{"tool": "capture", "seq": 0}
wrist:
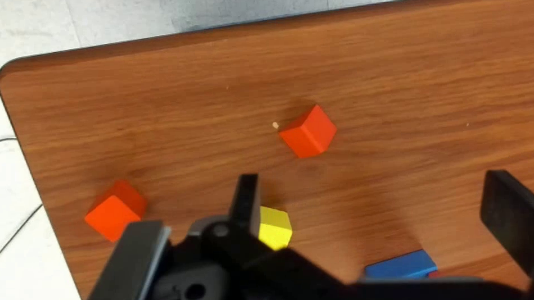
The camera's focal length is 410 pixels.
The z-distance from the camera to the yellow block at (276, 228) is 33cm.
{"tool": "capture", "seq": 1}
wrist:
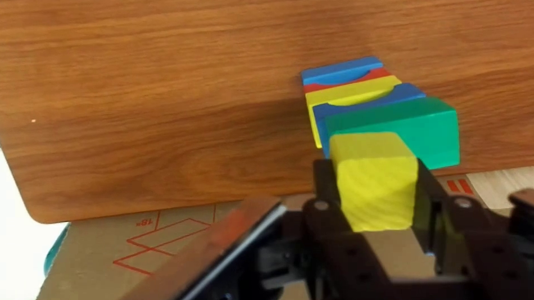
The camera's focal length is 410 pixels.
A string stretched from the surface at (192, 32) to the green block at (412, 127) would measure 19cm.
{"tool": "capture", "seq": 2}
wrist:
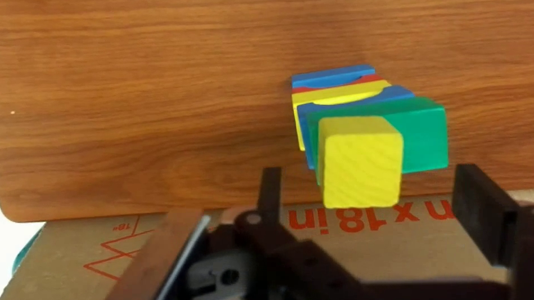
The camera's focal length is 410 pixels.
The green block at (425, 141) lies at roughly 18cm from the camera.
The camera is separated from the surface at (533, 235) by 11cm.
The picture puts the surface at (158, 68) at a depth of 32cm.
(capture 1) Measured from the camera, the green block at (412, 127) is 19cm away.
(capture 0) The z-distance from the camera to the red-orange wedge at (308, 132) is 31cm.
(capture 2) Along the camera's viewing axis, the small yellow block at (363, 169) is 16cm out.
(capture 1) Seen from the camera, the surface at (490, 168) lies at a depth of 36cm.
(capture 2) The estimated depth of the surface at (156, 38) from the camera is 31cm.
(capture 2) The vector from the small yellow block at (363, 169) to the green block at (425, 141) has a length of 4cm.
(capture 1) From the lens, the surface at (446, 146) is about 19cm away.
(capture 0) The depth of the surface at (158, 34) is 98cm.
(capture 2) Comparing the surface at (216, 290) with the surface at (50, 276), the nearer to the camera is the surface at (216, 290).
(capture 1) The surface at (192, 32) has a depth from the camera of 32cm.
